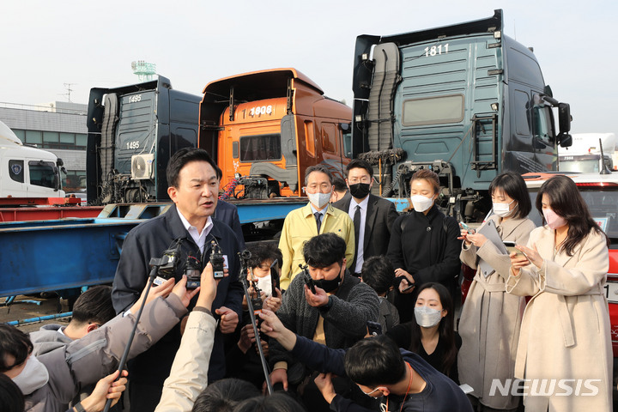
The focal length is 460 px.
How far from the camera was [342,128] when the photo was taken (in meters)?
8.43

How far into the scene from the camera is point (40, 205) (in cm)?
1284

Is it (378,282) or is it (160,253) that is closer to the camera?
(160,253)

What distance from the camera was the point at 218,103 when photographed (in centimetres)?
915

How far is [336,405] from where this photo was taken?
2.12m

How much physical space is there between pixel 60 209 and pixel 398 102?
20.9ft

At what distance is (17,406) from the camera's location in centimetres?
149

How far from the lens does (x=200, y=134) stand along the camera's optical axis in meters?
8.89

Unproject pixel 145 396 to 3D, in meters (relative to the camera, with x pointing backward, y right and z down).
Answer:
(-2.07, -0.73, 0.85)

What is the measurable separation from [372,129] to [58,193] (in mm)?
10113

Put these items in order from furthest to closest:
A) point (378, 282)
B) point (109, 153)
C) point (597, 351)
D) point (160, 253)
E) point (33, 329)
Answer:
point (109, 153) > point (33, 329) > point (378, 282) > point (597, 351) > point (160, 253)

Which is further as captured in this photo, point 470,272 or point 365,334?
point 470,272

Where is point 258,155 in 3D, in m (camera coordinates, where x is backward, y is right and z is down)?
(-8.68, -0.94, -0.94)

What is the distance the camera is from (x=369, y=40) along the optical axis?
7.77 meters

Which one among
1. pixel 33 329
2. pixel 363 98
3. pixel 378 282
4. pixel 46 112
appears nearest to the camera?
pixel 378 282

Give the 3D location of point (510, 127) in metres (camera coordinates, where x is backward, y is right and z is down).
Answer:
(-6.86, 2.98, -1.16)

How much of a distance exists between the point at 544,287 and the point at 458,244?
0.99 metres

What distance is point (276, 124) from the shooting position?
8430 mm

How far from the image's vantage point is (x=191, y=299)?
2068 millimetres

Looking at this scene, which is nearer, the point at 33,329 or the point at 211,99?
the point at 33,329

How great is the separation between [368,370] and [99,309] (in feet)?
5.14

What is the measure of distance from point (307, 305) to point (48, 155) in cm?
1329

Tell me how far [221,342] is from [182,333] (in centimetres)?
25
